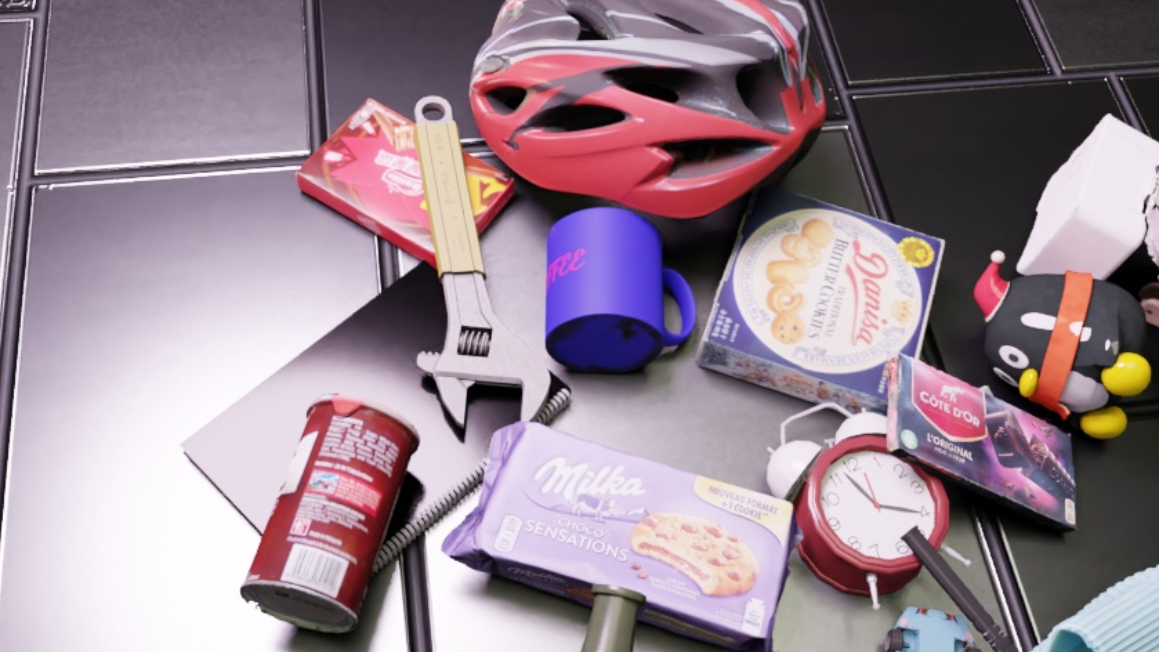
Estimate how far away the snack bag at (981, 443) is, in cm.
82.4
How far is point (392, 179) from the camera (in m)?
0.916
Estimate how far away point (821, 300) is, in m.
0.871
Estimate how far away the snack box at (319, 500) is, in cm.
74.4
